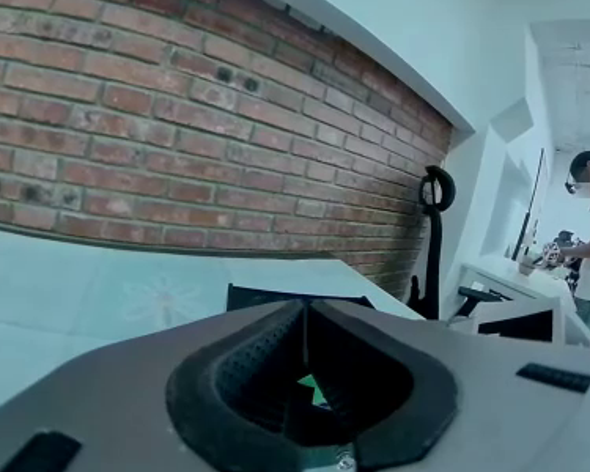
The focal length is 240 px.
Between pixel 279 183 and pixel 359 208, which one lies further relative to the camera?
pixel 359 208

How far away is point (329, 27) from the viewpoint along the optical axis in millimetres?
463

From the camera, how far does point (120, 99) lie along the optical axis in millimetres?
375

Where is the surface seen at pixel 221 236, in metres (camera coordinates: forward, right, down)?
(0.614, -0.192, 0.005)

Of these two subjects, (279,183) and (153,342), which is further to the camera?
(279,183)

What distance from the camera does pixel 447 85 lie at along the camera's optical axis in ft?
2.188

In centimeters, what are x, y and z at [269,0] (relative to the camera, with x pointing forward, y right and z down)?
(40.7, -6.9, -57.2)

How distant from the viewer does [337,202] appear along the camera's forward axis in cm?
77.4

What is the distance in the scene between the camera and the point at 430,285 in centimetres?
72.1

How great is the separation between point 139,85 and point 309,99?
0.428 metres

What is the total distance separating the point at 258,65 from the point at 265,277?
51.6 centimetres

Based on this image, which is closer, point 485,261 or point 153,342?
point 153,342

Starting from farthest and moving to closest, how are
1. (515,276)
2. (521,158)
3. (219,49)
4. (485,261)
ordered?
(521,158) → (485,261) → (515,276) → (219,49)

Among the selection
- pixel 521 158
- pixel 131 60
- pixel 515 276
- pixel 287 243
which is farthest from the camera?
pixel 521 158

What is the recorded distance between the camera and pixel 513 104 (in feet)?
2.380

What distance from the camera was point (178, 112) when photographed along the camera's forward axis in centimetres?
44.5

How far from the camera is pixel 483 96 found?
826 millimetres

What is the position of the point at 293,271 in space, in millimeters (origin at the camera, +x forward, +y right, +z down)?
(632, -4, 93)

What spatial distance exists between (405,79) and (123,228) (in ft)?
3.084

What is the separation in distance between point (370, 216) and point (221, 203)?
56.7 centimetres

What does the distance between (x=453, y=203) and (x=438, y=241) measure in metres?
0.527

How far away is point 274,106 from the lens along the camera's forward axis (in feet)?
1.781

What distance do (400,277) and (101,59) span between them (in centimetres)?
141.1
